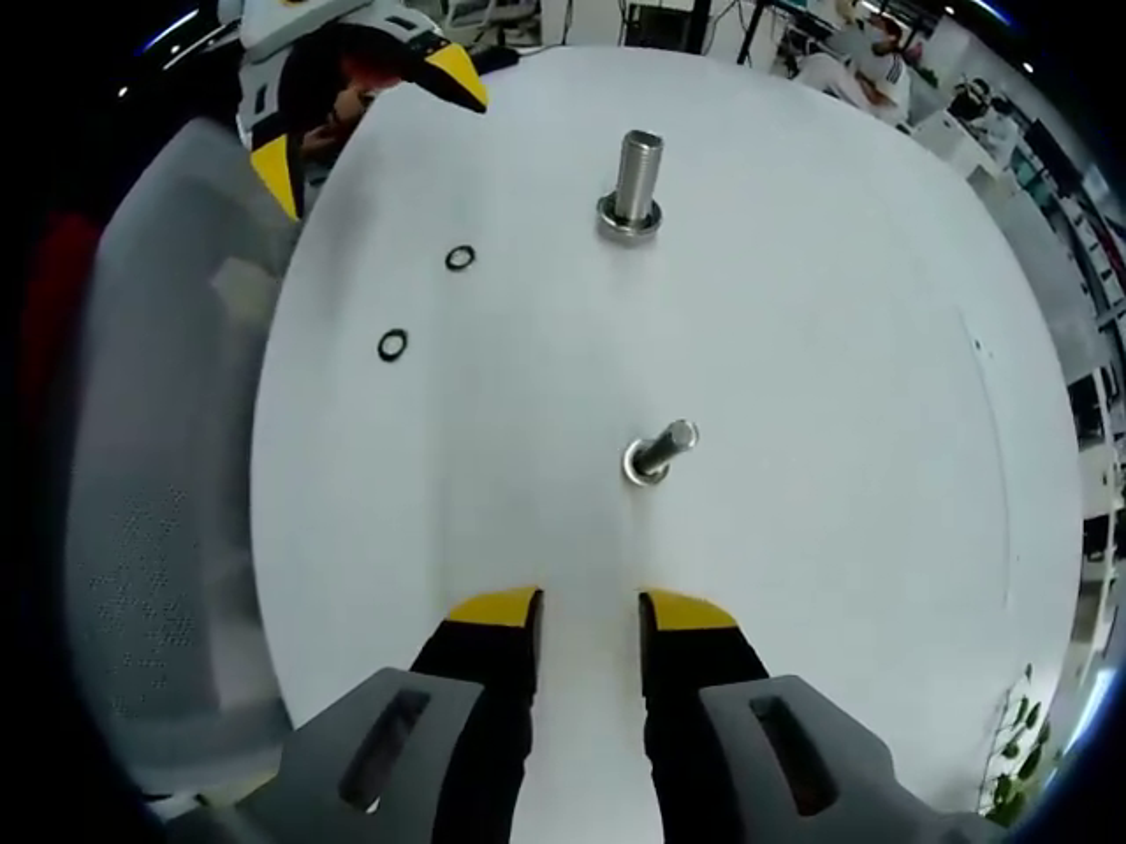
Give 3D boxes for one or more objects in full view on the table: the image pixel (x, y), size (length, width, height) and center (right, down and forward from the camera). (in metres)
- silver metal bolt: [646, 461], [0.018, 0.016, 0.060], [0.034, 0.010, 0.131] m

